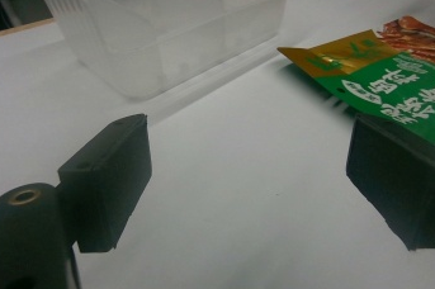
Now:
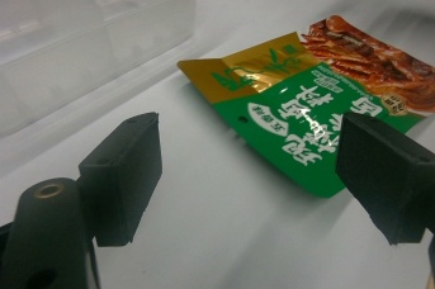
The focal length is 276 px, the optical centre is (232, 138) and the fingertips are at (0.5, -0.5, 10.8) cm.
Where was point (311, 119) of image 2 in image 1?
[400, 93]
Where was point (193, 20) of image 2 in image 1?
[281, 20]
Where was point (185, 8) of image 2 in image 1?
[279, 7]
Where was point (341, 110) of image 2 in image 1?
[429, 86]
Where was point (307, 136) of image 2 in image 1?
[399, 106]
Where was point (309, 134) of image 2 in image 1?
[401, 104]
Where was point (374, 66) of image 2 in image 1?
out of view
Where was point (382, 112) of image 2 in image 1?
out of view
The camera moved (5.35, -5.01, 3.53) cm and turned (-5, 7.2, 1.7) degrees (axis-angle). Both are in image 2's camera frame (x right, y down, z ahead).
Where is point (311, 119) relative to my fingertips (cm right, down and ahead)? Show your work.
In image 1: (400, 93)
Lens distortion: small
With the camera's turn undone = (400, 93) rotated by (5, -7.2, -1.7) degrees = (356, 67)
Shift in y = 67 − 119 = -52 px
Pixels from centre = 67 − 138 = -71 px
Depth = (focal length × move down − pixels from centre × move ahead) ÷ shift = (276 × (-5.01) − (-71) × 3.53) ÷ (-52) = (-1382.76 − (-250.63)) ÷ (-52) = -1132.13 ÷ (-52) = 21.8 cm
Right of the camera = (x − centre x) × depth ÷ focal length = (311 − 232) × 21.8 ÷ 276 = 6.2 cm
Down from the camera = (y − centre y) × depth ÷ focal length = (119 − 138) × 21.8 ÷ 276 = -1.5 cm
Offset = (right, down, depth) − fingertips = (6.2, -1.5, 21.8) − (0.5, -0.5, 10.8) = (5.7, -1.0, 11.0) cm
Between the fingers? no
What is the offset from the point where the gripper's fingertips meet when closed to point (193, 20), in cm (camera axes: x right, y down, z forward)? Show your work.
In image 1: (281, 20)
Lens distortion: small
With the camera's turn undone = (281, 20) rotated by (5, -7.2, -1.7) degrees = (243, -9)
Shift in x = 243 − 193 = 50 px
Pixels from centre = 243 − 232 = 11 px
Depth = (focal length × move right − pixels from centre × move ahead) ÷ shift = (276 × 5.35 − 11 × 3.53) ÷ 50 = (1476.6 − 38.83) ÷ 50 = 1437.77 ÷ 50 = 28.8 cm
Right of the camera = (x − centre x) × depth ÷ focal length = (193 − 232) × 28.8 ÷ 276 = -4.1 cm
Down from the camera = (y − centre y) × depth ÷ focal length = (20 − 138) × 28.8 ÷ 276 = -12.3 cm
Offset = (right, down, depth) − fingertips = (-4.1, -12.3, 28.8) − (0.5, -0.5, 10.8) = (-4.6, -11.8, 18.0) cm
Between the fingers? no
